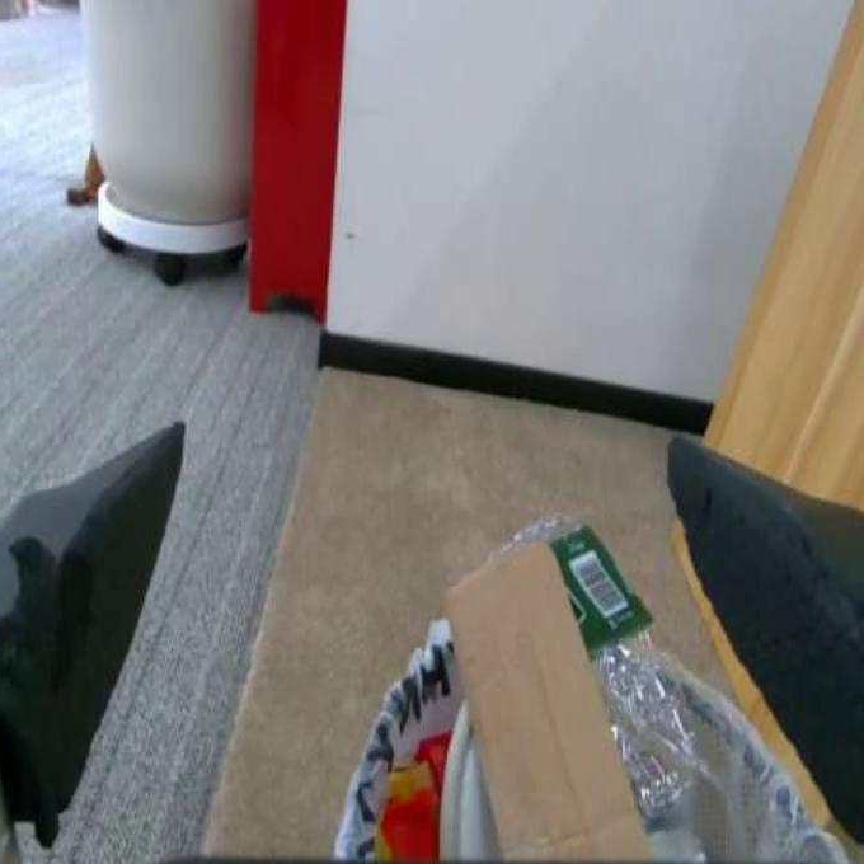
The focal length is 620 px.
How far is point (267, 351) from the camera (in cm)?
115.7
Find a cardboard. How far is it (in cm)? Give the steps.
Pixel: (550, 757)
Edge pixels: (476, 737), (601, 698)
Span in the image = √((601 - 476)² + (737 - 698)²) = 131 px
Real span ≈ 5.9 cm
Depth = focal length × real span / span in the image = 620 × 5.9 / 131 = 27.9 cm
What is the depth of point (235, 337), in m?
1.18
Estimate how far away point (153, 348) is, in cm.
110.5
